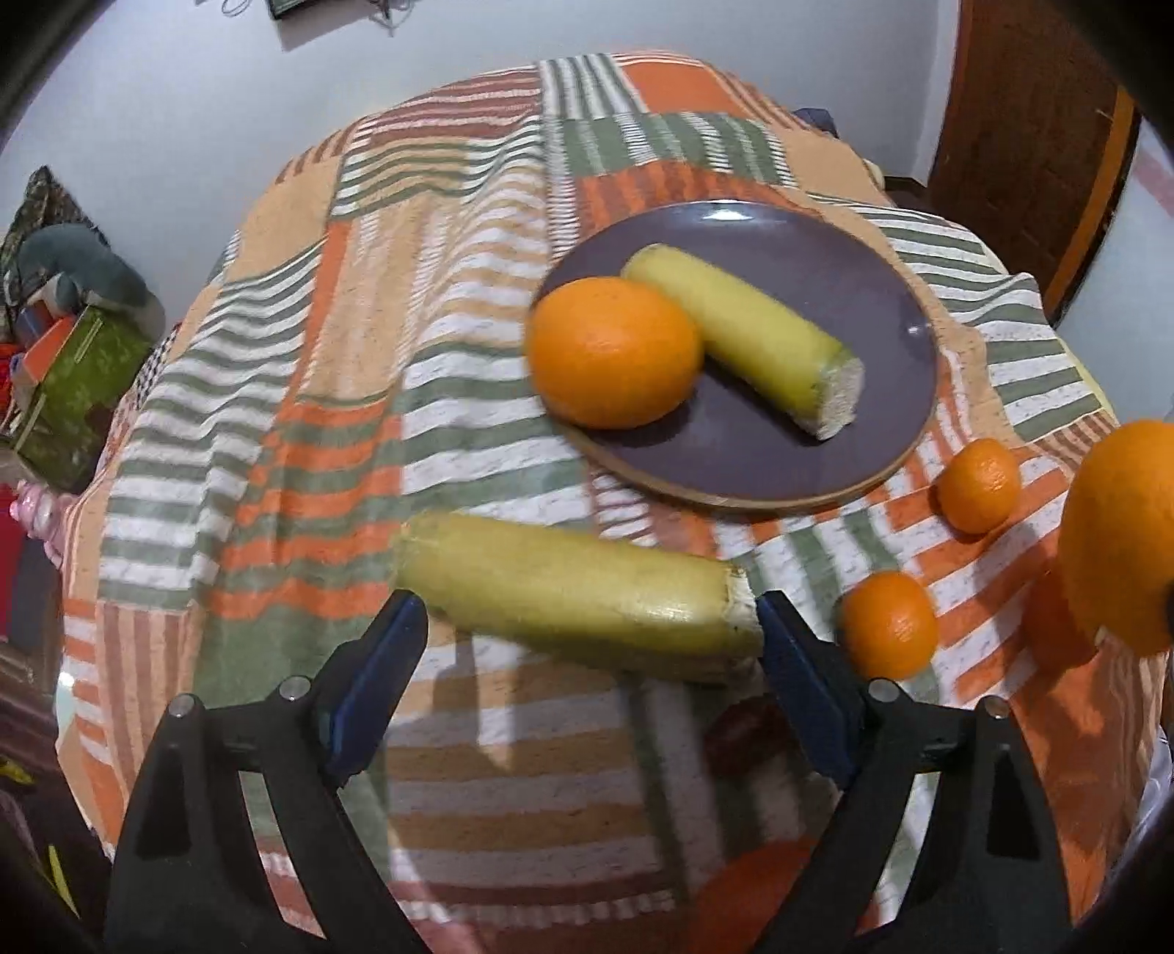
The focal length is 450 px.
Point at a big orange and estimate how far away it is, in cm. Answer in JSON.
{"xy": [613, 352], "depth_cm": 14.1}
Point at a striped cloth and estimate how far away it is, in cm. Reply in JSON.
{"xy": [344, 382], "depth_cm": 21.2}
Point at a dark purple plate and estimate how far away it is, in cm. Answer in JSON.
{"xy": [731, 452], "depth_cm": 16.1}
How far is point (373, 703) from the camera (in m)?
0.073
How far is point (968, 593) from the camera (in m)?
0.115
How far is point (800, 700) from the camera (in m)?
0.077
